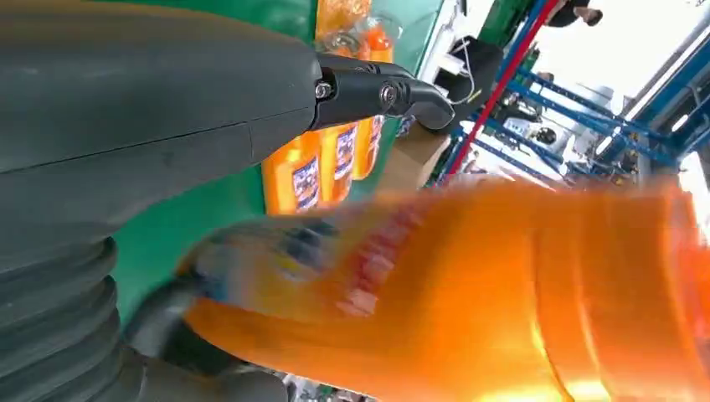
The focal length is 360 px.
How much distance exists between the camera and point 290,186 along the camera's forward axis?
0.467 meters

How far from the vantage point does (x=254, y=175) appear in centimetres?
48.1

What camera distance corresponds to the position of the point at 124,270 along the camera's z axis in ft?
1.172

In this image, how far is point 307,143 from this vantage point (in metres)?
0.437

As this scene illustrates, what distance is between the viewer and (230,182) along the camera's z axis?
439 millimetres

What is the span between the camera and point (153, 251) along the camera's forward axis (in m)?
0.382
